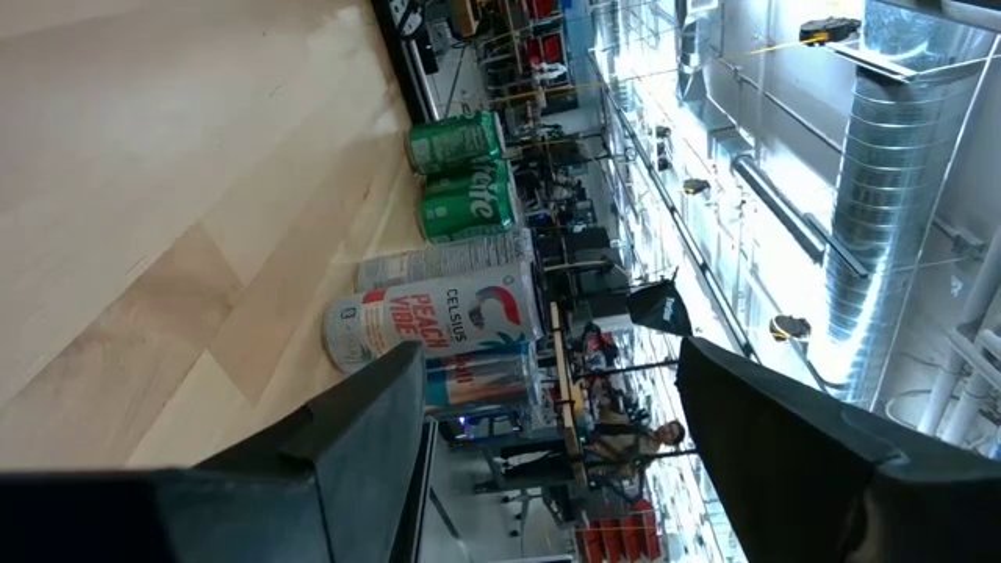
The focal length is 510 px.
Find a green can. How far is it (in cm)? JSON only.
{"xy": [454, 143], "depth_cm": 65.6}
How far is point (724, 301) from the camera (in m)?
4.74
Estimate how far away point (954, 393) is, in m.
2.79
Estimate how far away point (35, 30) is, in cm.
19.5
